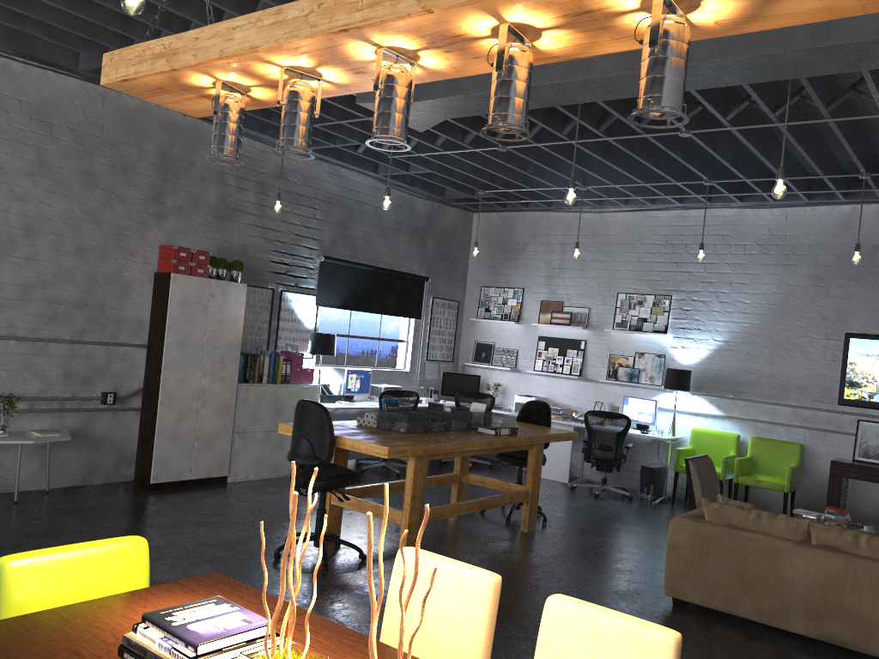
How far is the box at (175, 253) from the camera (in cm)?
726.1
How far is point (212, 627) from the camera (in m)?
1.990
